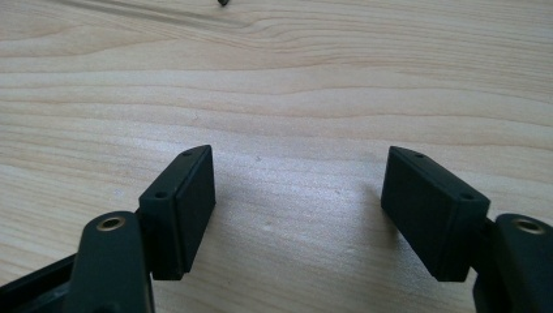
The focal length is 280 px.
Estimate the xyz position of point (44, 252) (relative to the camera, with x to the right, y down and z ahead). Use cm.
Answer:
(-8.0, 3.3, 9.8)

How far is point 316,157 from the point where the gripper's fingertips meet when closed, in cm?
1.0

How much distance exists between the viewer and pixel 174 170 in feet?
0.25

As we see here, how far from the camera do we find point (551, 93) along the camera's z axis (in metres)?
0.13

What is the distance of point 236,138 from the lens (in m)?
0.12

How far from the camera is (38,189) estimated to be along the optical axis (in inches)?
4.27

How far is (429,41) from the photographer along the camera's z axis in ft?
0.49

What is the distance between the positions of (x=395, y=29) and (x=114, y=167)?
15.5cm

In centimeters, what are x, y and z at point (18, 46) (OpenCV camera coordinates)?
(-13.3, -5.7, 14.6)

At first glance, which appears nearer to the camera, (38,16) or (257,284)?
(257,284)

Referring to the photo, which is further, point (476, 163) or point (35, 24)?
point (35, 24)

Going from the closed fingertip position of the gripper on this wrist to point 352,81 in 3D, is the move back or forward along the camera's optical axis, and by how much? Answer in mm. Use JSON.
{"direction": "forward", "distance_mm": 23}

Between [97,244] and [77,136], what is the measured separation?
0.09 meters

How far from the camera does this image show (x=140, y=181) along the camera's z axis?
0.362 feet

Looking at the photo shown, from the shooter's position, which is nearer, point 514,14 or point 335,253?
point 335,253

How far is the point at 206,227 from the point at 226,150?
32 millimetres

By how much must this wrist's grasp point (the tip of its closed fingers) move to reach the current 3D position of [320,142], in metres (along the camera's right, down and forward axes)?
(0.010, -0.012, 0.007)

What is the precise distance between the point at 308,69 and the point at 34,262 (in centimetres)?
13.3

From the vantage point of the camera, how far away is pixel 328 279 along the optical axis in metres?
0.09

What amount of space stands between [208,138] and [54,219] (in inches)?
2.49

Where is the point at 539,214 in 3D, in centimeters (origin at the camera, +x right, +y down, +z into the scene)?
(9.8, 2.2, 10.5)

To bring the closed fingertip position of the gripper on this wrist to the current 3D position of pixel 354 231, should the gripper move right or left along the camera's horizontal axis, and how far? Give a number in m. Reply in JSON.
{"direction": "right", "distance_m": 0.019}

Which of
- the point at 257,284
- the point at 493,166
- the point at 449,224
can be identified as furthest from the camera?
the point at 493,166

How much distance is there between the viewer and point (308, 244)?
99 millimetres

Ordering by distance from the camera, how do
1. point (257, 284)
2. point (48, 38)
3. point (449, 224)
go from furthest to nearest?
point (48, 38) > point (257, 284) > point (449, 224)

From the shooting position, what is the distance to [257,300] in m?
0.09
